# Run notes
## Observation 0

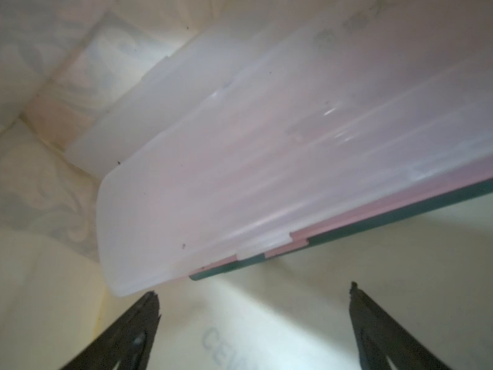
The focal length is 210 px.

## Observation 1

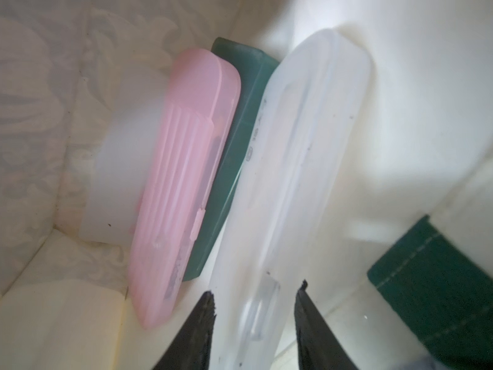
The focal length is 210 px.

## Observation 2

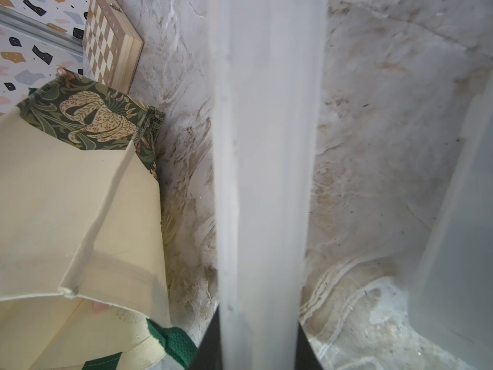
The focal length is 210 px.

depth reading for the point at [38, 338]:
11 inches
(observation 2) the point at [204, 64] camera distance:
9 inches
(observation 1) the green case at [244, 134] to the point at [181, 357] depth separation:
4 inches
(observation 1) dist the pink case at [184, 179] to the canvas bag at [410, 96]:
6 inches
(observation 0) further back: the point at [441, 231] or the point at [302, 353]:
the point at [302, 353]
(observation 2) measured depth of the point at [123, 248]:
7 inches
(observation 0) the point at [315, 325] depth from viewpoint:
5 inches
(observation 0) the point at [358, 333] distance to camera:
3 inches
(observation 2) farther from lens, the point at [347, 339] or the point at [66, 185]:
the point at [66, 185]
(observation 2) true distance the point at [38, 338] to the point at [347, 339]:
15 inches
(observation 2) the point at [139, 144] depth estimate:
10 inches
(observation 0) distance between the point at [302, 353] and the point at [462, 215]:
5 inches
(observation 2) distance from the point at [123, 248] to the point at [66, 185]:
3 inches
